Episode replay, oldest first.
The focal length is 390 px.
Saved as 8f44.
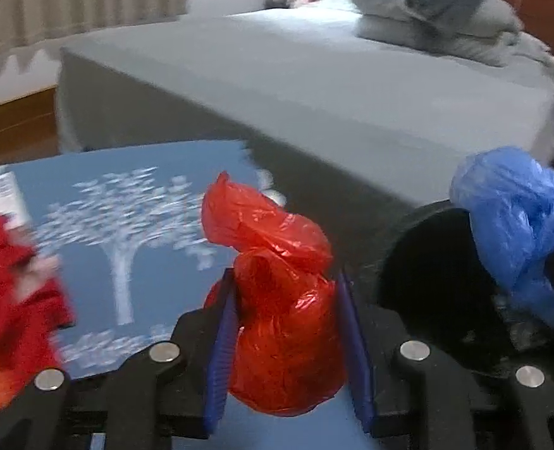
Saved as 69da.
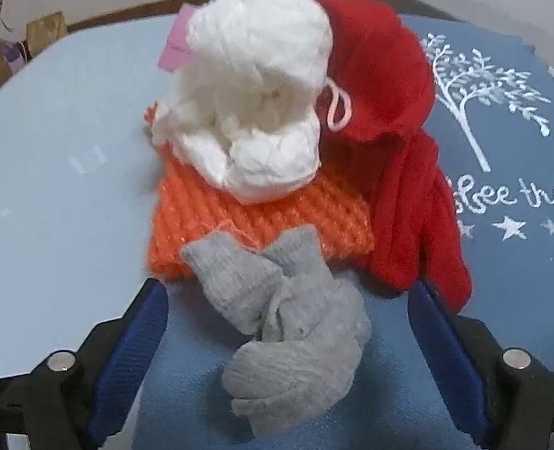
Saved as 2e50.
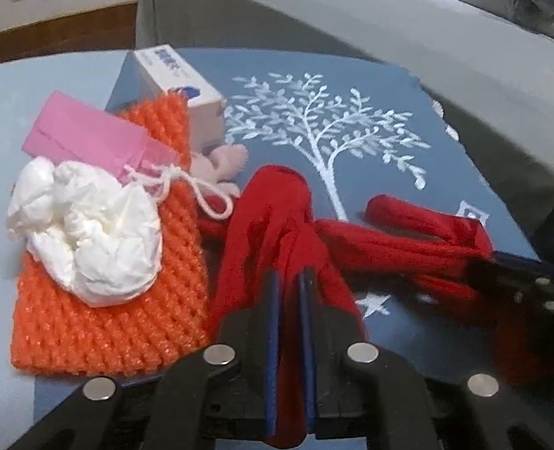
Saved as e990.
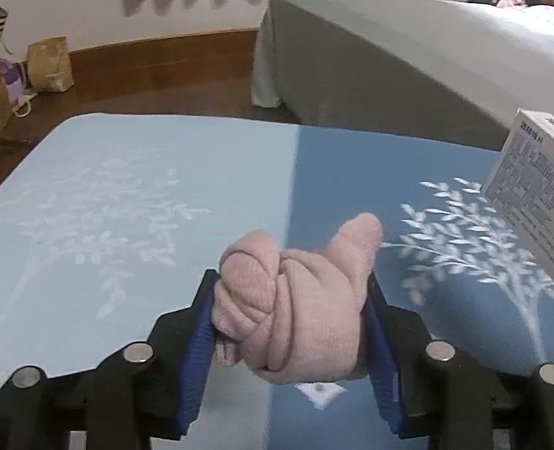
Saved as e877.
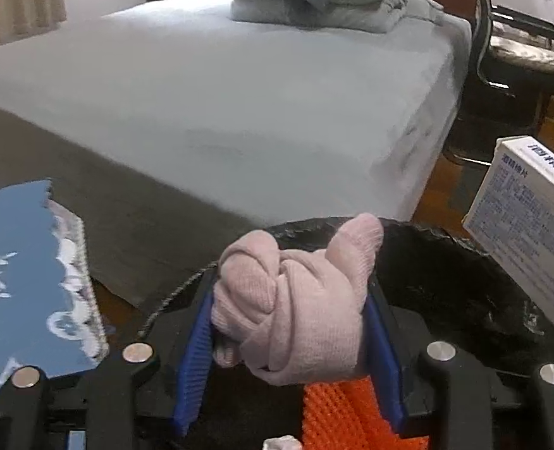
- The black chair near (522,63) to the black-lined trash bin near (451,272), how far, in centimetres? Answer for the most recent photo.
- About 126.5 cm.
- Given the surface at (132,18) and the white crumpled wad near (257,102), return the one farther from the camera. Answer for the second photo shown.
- The surface at (132,18).
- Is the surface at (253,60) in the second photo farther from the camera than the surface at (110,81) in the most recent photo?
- Nope.
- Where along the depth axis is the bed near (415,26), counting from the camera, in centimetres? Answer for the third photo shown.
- About 75.6 cm.
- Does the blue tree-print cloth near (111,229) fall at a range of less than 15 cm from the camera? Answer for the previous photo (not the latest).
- Nope.
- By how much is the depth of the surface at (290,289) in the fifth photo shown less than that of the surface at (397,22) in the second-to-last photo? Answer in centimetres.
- 89.3 cm.
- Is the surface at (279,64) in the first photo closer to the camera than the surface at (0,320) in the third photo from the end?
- Nope.
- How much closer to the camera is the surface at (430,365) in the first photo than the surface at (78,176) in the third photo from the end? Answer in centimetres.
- 7.3 cm.
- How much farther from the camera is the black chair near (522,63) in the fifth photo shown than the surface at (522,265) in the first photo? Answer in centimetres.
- 98.1 cm.
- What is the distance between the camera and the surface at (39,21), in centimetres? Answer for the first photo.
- About 151.9 cm.
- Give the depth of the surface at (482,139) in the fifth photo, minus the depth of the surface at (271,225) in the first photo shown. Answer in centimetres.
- 142.8 cm.
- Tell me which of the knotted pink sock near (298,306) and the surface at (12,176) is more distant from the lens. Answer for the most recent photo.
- The surface at (12,176).
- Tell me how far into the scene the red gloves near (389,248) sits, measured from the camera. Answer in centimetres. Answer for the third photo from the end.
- About 18.3 cm.
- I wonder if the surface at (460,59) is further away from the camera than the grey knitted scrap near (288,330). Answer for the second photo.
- Yep.
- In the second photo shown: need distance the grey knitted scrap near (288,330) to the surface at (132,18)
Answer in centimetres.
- About 211.3 cm.
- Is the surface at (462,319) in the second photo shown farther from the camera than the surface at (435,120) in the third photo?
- Nope.
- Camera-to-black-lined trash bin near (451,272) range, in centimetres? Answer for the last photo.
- About 30.9 cm.
